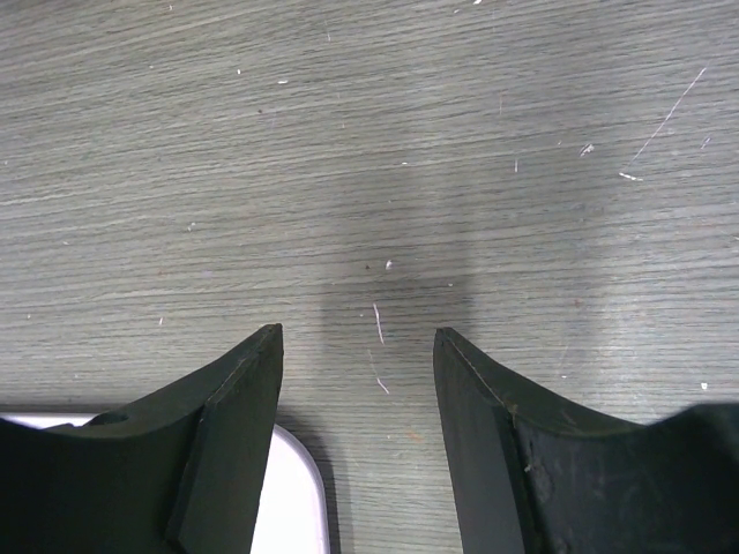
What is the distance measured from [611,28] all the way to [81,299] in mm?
260

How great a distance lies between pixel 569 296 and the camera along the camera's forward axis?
0.17 metres

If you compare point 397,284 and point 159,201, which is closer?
point 397,284

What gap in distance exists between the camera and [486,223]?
0.18 metres

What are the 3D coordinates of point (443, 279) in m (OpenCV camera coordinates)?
(0.033, -0.001, 0.183)

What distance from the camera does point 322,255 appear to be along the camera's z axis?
194mm

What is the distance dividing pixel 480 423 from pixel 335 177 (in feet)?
0.42

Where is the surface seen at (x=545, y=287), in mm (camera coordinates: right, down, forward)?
(70, 2, 174)

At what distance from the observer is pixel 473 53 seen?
0.17m

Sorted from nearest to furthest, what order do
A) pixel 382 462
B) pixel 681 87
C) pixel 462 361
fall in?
pixel 462 361 < pixel 681 87 < pixel 382 462

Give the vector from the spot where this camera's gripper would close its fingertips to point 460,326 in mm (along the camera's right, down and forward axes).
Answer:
(41, 0, 33)

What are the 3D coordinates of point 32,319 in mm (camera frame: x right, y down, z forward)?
(-172, 19, 234)

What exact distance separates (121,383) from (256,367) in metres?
0.15

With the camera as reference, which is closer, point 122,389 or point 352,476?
point 352,476

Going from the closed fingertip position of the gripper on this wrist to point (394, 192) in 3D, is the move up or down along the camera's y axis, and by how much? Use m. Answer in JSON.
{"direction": "up", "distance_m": 0.055}

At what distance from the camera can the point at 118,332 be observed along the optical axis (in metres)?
0.22

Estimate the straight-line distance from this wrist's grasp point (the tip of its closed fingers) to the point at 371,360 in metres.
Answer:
0.05

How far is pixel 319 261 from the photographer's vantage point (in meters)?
0.20

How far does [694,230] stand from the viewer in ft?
0.53

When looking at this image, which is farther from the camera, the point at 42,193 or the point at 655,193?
the point at 42,193

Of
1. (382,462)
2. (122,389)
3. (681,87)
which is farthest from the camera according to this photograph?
(122,389)

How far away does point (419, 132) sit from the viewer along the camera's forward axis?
0.18 m

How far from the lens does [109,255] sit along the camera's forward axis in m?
0.22

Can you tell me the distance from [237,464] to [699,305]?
16.5 cm

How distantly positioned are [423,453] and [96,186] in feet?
0.65

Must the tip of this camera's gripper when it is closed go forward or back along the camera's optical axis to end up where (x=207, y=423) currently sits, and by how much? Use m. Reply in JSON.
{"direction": "back", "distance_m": 0.070}

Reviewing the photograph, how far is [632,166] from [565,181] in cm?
2.3
